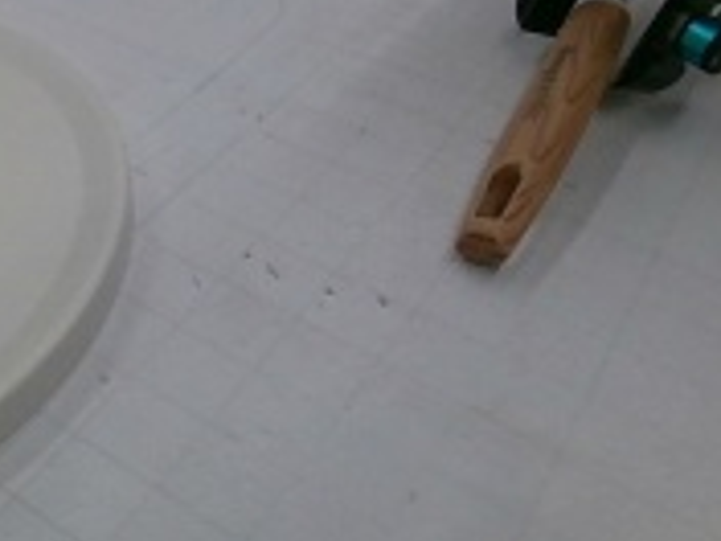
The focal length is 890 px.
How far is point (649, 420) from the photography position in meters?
0.224

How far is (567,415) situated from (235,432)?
80 mm

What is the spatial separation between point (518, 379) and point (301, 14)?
179 millimetres

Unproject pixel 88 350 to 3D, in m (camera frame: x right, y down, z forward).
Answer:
(-0.068, 0.020, 0.215)

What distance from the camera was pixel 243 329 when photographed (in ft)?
0.745

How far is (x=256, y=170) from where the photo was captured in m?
0.272

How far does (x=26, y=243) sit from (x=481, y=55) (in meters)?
0.185

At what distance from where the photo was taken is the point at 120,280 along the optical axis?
23.1 cm

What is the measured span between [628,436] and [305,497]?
0.264 feet

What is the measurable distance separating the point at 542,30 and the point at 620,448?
17.2 centimetres

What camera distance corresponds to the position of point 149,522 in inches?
7.32

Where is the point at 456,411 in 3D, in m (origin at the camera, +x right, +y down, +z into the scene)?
(0.022, 0.034, 0.218)

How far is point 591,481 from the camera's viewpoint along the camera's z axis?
0.209 metres

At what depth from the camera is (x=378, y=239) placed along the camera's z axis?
0.257 metres

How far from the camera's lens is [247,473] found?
198mm

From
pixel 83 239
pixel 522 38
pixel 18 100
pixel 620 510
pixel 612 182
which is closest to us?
pixel 620 510

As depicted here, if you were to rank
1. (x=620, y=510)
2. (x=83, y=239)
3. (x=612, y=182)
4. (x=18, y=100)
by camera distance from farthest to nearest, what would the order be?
(x=612, y=182)
(x=18, y=100)
(x=83, y=239)
(x=620, y=510)

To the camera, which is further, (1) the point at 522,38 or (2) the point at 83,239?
(1) the point at 522,38

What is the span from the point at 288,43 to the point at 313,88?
30 millimetres

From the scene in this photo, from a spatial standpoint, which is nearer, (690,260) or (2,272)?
(2,272)

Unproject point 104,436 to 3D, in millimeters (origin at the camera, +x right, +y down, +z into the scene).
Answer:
(-59, 38, 199)

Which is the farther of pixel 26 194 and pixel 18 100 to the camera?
pixel 18 100

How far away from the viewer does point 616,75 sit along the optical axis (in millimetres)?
318
